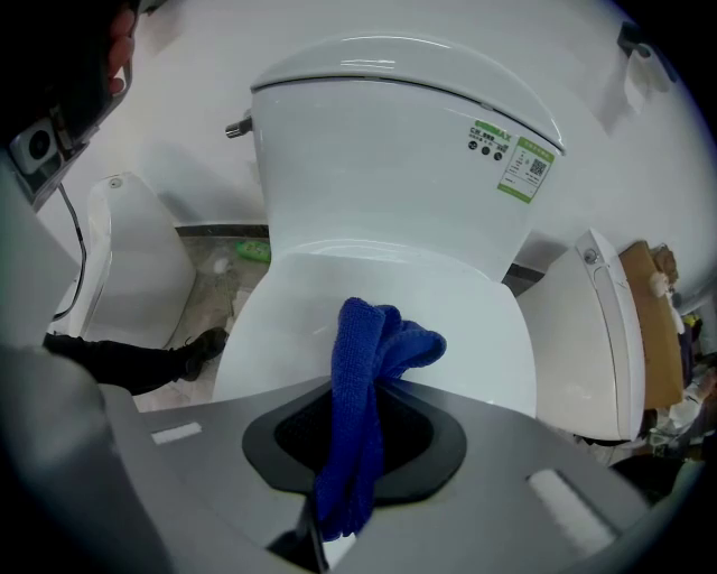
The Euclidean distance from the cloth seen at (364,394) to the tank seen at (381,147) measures 219 millimeters.
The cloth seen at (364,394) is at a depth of 81 millimeters.
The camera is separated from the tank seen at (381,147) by 149 millimeters.
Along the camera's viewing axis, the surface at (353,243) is 241 millimeters out.
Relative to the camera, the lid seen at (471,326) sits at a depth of 152 millimeters.
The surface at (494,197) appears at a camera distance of 166 millimeters.
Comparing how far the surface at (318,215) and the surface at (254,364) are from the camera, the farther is the surface at (318,215).
